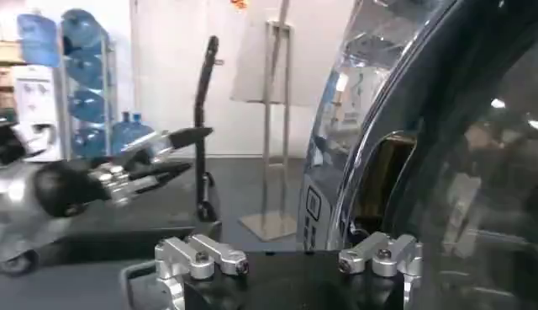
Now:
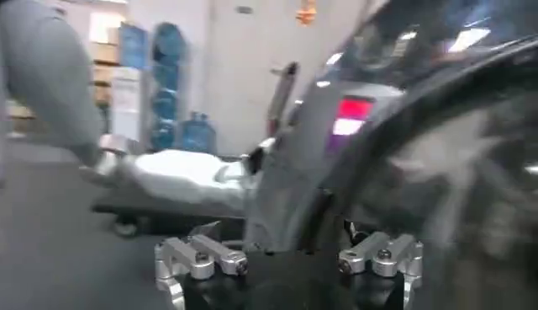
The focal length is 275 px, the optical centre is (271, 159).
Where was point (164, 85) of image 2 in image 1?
[83, 84]
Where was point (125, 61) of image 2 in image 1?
[29, 58]
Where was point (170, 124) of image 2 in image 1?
[96, 128]
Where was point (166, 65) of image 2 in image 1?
[84, 60]
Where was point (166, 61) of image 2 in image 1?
[82, 55]
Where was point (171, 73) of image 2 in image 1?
[92, 70]
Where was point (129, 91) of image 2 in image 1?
[38, 93]
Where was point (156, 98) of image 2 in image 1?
[75, 99]
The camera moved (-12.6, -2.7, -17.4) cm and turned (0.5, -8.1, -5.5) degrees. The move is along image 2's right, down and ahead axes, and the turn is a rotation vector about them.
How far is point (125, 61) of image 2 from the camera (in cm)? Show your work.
Same point in image 1: (29, 58)
Lens distortion: small
Corrected for the turn = (29, 58) rotated by (-0.5, 8.1, 5.5) degrees = (100, 52)
Shift in x = 100 - 125 = -25 px
Pixels from centre = 100 - 271 = -171 px
Depth = (focal length * move right - pixels from centre * move ahead) / shift = (275 * (-12.6) - (-171) * (-17.4)) / (-25) = (-3465 - 2975.4) / (-25) = -6440.4 / (-25) = 257.6 cm
